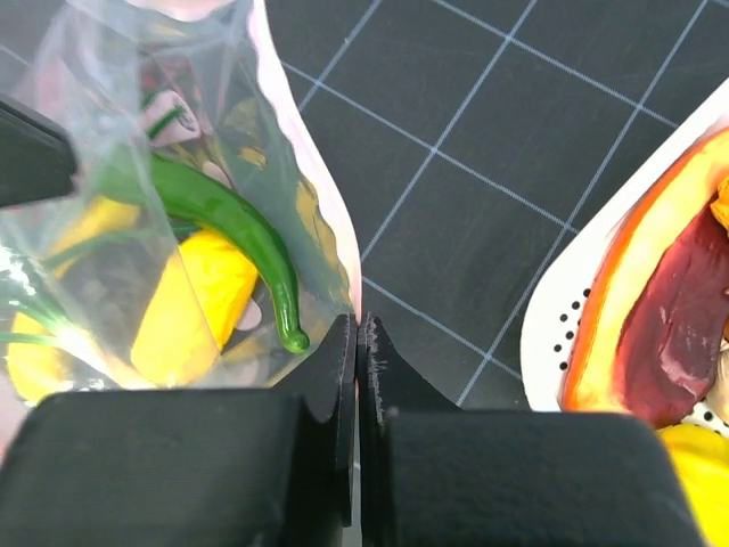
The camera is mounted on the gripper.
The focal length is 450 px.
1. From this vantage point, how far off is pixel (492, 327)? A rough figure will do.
About 0.30 metres from the camera.
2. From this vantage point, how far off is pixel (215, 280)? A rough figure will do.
About 0.25 metres from the camera.
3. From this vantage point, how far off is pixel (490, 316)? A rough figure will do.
About 0.31 metres from the camera.
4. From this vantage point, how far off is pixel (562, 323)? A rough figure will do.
About 0.30 metres from the camera.
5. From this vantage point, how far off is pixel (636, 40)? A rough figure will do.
About 0.33 metres from the camera.
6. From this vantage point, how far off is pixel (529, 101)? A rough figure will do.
About 0.33 metres from the camera.
